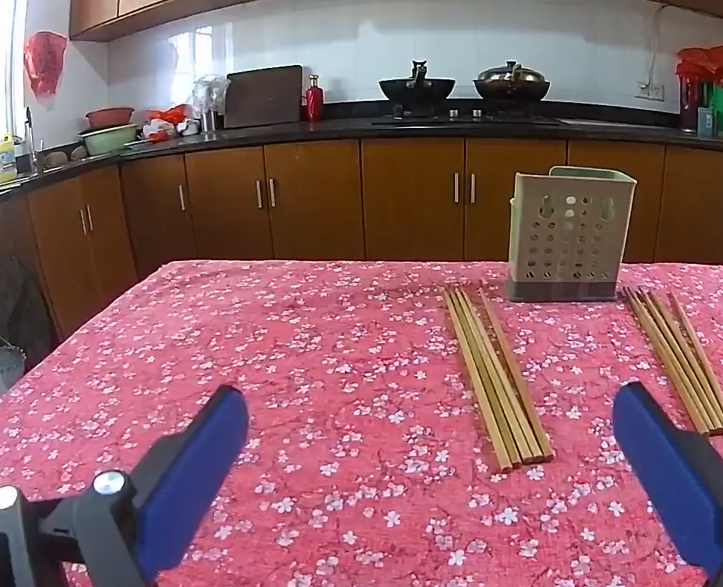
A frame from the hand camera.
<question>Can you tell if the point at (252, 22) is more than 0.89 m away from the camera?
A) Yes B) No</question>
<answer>A</answer>
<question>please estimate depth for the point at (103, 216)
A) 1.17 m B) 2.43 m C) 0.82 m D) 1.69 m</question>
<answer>D</answer>
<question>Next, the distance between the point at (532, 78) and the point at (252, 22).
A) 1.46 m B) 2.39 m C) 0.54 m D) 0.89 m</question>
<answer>A</answer>
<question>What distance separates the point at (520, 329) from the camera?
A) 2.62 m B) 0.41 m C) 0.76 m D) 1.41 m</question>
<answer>B</answer>
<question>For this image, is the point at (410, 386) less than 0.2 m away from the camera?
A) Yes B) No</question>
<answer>B</answer>
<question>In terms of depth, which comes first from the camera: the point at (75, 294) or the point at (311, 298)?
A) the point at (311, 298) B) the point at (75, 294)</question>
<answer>A</answer>
